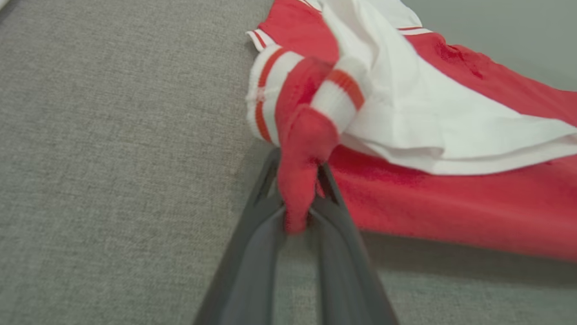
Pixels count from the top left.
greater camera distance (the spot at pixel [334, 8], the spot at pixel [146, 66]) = The spot at pixel [146, 66]
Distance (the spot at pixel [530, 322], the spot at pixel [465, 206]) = 8 cm
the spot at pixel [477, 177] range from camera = 15 cm
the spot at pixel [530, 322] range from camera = 16 cm
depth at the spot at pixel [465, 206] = 14 cm
